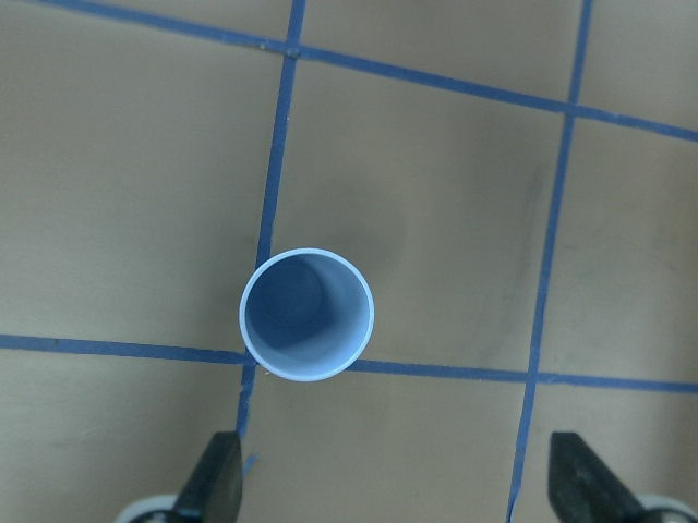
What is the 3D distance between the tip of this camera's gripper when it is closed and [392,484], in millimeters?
294

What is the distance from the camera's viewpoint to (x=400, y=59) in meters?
0.402

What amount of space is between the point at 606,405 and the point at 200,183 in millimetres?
405

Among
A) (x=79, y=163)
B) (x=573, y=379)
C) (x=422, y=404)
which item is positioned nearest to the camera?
(x=79, y=163)

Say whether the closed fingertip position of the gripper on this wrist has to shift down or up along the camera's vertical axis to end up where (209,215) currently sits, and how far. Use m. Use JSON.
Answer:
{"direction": "up", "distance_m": 0.094}

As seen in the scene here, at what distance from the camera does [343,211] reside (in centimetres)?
40.0

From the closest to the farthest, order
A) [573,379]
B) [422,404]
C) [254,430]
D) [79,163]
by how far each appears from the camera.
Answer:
[79,163], [254,430], [422,404], [573,379]

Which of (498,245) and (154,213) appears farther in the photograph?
(498,245)

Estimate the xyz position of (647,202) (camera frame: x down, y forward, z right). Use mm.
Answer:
(-56, 459, 268)

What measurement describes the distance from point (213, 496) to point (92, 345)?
295mm

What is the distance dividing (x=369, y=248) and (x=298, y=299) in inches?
2.73

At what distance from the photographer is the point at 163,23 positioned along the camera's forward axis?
0.363 metres

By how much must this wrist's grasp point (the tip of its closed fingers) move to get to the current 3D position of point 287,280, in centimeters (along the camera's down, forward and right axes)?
(-4.4, 23.3, -6.3)

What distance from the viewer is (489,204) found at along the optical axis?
1.397 feet

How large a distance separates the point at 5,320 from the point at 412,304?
30.0 cm

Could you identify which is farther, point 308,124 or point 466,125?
point 466,125

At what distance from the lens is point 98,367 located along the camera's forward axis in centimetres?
36.9

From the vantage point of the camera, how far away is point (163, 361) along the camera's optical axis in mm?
379

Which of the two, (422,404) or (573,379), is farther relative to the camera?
(573,379)

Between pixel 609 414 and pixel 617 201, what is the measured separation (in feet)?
0.642

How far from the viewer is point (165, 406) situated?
38.1 cm

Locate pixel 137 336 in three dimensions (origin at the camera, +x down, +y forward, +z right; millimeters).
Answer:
(54, 374, -158)

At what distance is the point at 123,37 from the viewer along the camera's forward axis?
358 millimetres

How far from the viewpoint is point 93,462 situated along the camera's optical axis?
1.224 feet

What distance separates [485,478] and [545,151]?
289mm

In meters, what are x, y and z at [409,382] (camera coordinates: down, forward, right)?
(0.100, 0.421, 0.048)

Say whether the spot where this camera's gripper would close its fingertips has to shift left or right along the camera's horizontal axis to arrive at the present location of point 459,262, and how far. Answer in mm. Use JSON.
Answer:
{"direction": "right", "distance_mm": 78}
